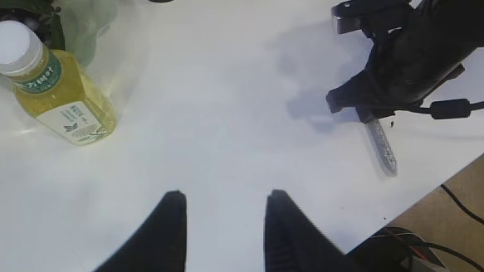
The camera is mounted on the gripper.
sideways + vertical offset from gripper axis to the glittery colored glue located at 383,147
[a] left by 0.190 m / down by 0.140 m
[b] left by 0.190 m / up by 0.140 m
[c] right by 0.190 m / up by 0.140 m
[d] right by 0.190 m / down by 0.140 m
d
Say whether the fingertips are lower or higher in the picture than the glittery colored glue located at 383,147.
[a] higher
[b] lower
b
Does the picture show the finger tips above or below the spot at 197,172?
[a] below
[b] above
a
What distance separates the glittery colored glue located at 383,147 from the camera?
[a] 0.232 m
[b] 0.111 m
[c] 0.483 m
c
